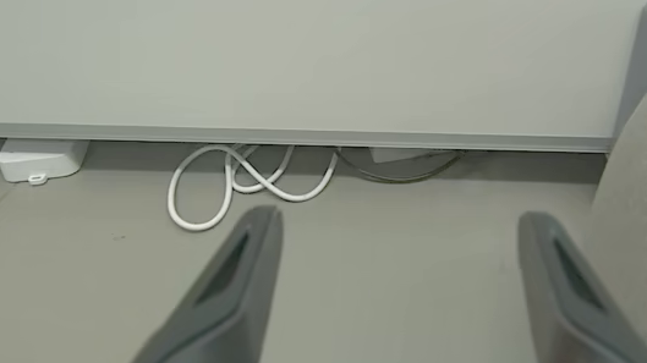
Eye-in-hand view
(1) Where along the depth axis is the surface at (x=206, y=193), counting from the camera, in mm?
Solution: 745 mm.
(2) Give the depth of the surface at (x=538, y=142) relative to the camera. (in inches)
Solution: 25.3 in.
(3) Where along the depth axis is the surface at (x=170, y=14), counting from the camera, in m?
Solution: 0.633 m.
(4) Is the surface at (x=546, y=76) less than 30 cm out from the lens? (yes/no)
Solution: No.
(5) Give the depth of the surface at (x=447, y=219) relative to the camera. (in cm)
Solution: 66.7 cm.
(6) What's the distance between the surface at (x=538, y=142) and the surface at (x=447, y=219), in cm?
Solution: 13.4 cm.
